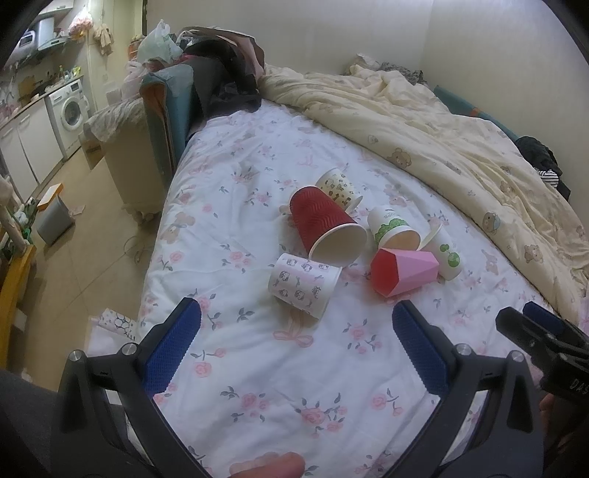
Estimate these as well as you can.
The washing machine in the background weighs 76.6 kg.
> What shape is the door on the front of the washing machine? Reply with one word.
Round
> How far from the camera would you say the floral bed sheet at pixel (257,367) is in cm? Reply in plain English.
That's 21.5 centimeters.
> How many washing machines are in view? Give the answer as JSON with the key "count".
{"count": 1}
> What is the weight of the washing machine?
The washing machine weighs 76.6 kg.
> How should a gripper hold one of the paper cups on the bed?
Gently, without crushing its sides
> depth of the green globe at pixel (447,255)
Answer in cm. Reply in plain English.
About 30.8 centimeters.
